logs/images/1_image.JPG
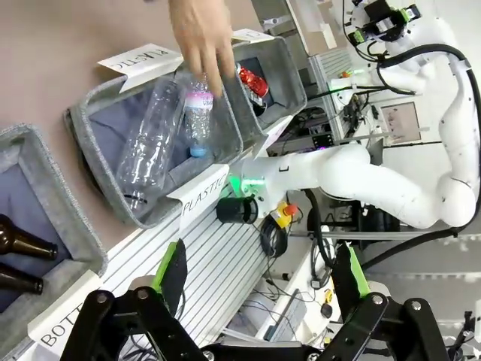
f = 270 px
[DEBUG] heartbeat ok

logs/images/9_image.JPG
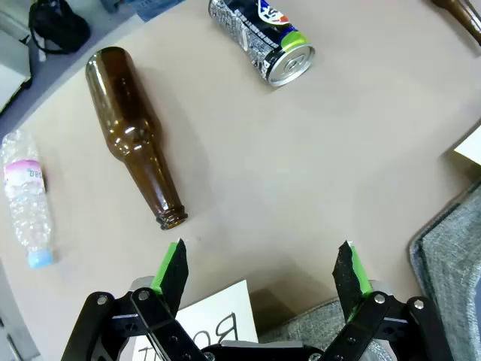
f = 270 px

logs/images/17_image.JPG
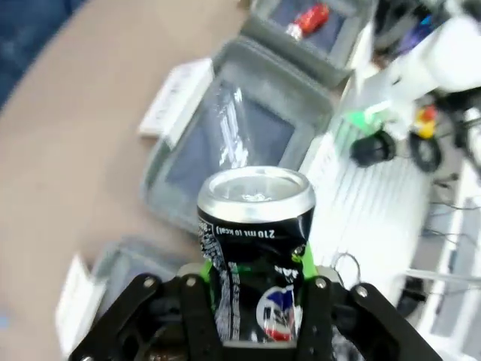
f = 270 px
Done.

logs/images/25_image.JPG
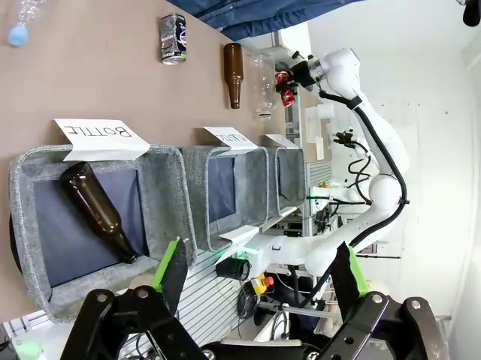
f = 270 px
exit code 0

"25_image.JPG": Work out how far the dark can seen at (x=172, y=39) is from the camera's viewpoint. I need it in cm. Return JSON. {"result_cm": 50.9}
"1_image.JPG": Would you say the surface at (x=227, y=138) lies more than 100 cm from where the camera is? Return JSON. {"result": false}
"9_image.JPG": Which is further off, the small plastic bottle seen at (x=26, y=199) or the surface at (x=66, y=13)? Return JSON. {"result": "surface at (x=66, y=13)"}
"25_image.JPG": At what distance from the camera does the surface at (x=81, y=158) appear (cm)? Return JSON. {"result_cm": 33.9}
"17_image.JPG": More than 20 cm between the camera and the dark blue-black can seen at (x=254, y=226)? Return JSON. {"result": false}
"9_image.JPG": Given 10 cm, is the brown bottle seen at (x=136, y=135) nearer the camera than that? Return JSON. {"result": false}
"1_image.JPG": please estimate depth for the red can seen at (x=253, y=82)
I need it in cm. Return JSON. {"result_cm": 67.7}
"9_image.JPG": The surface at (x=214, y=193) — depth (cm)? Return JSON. {"result_cm": 25.0}
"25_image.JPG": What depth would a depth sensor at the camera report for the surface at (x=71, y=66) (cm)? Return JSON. {"result_cm": 35.5}
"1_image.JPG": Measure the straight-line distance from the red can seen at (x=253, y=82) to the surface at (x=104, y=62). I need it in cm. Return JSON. {"result_cm": 39.5}
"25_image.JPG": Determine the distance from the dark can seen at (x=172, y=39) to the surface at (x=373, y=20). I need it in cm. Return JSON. {"result_cm": 317.9}
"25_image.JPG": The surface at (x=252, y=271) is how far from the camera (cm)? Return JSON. {"result_cm": 106.5}
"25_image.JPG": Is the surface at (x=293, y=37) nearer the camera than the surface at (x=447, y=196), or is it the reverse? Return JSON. {"result": "surface at (x=293, y=37)"}
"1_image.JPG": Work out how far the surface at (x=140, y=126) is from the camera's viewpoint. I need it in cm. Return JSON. {"result_cm": 47.2}
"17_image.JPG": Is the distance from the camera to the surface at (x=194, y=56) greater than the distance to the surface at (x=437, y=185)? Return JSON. {"result": false}
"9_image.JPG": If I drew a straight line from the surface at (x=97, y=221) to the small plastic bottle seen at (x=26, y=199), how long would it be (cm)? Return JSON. {"result_cm": 10.0}
